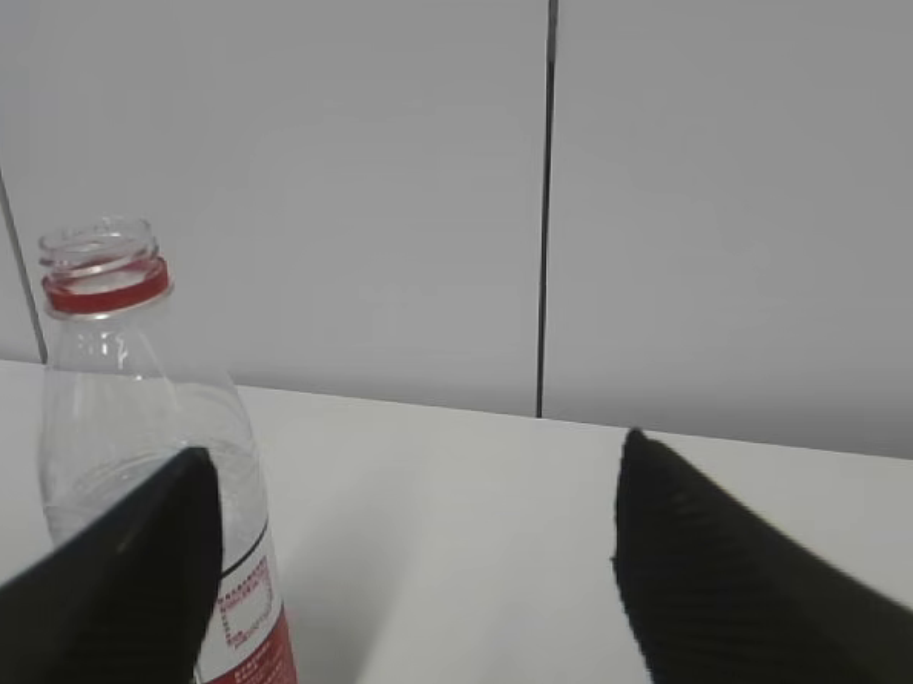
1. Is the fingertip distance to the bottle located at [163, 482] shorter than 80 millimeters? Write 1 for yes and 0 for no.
1
